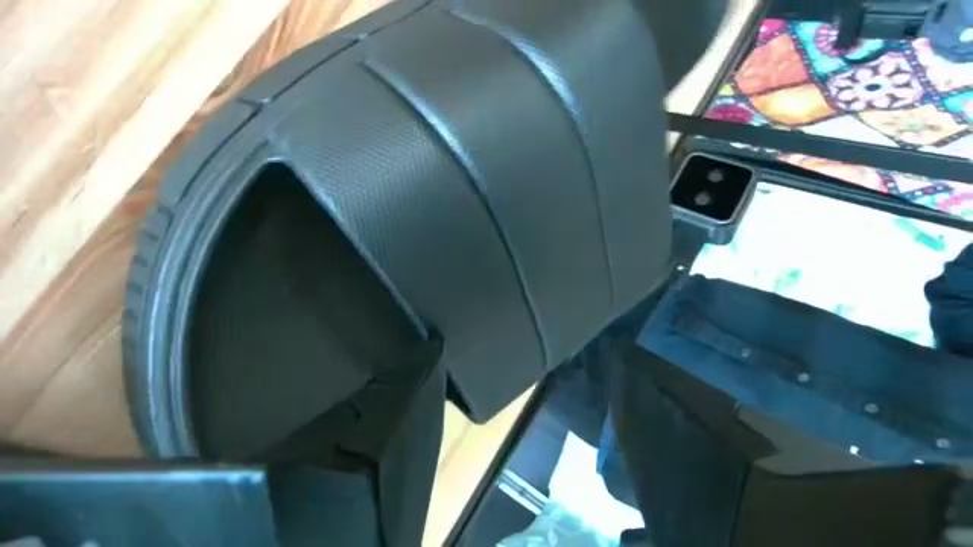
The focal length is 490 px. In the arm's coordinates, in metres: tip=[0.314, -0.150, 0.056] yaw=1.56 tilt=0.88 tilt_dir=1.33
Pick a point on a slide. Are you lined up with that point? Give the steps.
Slide: at (441, 260)
Spot straight below the gripper: (476, 333)
Offset right in the picture ≈ -0.006 m
Offset up in the picture ≈ 0.020 m
Picture right, in the arm's axes = (cos(yaw), sin(yaw)) = (cos(1.56), sin(1.56)) = (0.011, 1.000)
Picture up, in the arm's axes = (-sin(yaw), cos(yaw)) = (-1.000, 0.011)
Move = offset right * picture right + offset up * picture up = -0.006 * (0.011, 1.000) + 0.020 * (-1.000, 0.011) = (-0.020, -0.006) m
Goal = tip + move = (0.314, -0.150) + (-0.020, -0.006) = (0.294, -0.156) m
Length of the move = sqrt((-0.020)^2 + (-0.006)^2) = 0.021 m
Lined up (within 0.02 m)? 0.021 >= 0.02, so no
